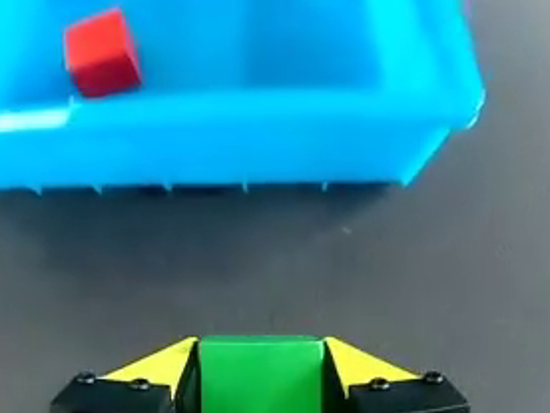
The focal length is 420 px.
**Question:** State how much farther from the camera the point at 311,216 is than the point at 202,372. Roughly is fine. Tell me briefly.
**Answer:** Roughly 8 cm farther from the camera.

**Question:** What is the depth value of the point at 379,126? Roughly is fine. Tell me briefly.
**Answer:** Around 13 cm.

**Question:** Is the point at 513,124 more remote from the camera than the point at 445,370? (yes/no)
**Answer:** Yes.

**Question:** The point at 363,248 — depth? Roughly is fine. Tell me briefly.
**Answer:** Its depth is about 18 cm.

